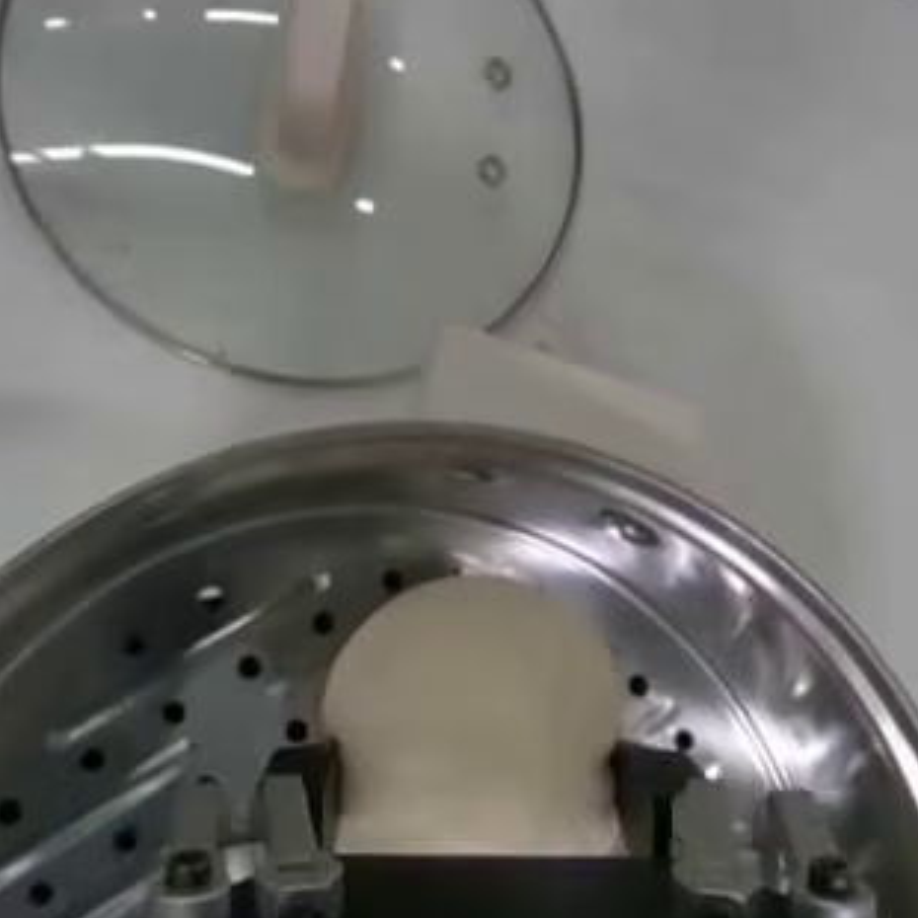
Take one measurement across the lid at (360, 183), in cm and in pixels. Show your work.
Actual size ≈ 26.8 cm
Edge pixels: (19, 183), (575, 183)
Size in pixels = 575 − 19 = 556 px
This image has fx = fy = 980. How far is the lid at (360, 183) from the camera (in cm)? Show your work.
Depth = focal length × actual size ÷ size in pixels = 980 × 26.8 ÷ 556 = 47.2 cm
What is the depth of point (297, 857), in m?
0.157
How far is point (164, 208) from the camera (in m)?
0.454
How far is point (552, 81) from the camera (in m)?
0.511
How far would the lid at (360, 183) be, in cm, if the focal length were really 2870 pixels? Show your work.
Depth = focal length × actual size ÷ size in pixels = 2870 × 26.8 ÷ 556 = 138.3 cm
